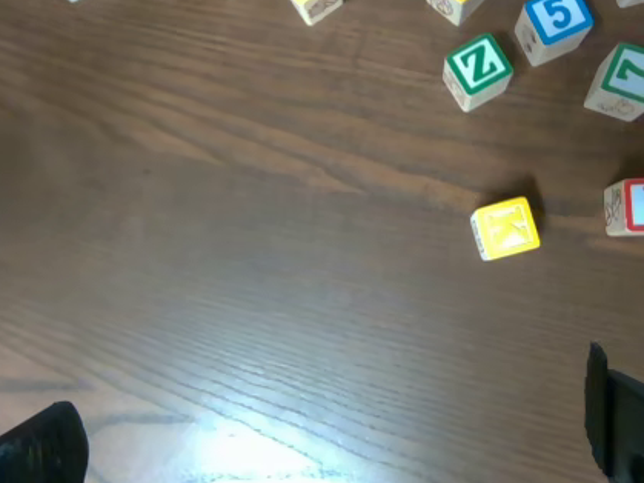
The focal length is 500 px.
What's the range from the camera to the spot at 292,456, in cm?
33.1 centimetres
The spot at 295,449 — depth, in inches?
13.1 inches
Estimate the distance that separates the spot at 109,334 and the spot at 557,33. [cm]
35.5 centimetres
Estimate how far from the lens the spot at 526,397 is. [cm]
30.7 centimetres
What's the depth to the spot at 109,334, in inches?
14.3 inches
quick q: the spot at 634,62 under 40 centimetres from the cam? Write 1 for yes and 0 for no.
1
